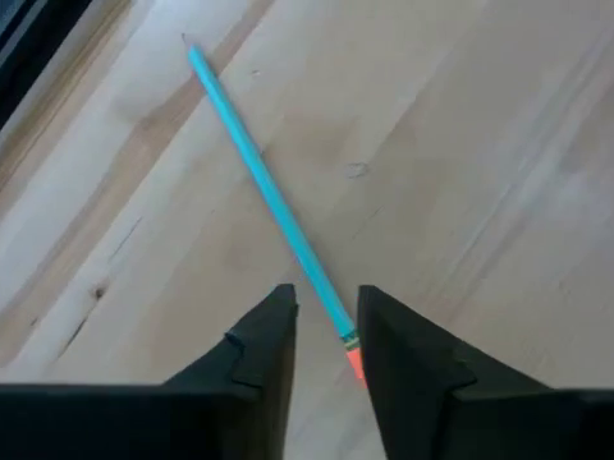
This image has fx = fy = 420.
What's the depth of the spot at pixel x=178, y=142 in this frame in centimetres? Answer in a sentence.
The spot at pixel x=178, y=142 appears at a camera distance of 19.8 cm.
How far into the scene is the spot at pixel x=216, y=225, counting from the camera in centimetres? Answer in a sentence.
Looking through the camera, the spot at pixel x=216, y=225 is about 18.9 cm away.
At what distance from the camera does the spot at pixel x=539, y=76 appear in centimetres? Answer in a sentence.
The camera is separated from the spot at pixel x=539, y=76 by 17.4 cm.
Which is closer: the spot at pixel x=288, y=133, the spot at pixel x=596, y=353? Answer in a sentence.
Between the spot at pixel x=288, y=133 and the spot at pixel x=596, y=353, the one closer to the camera is the spot at pixel x=596, y=353.
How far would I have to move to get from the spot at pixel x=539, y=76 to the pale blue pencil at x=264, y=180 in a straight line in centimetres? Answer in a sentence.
The segment joining the spot at pixel x=539, y=76 and the pale blue pencil at x=264, y=180 has a length of 12.4 cm.
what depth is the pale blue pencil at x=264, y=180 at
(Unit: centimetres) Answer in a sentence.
The distance from the camera to the pale blue pencil at x=264, y=180 is 18.7 cm.
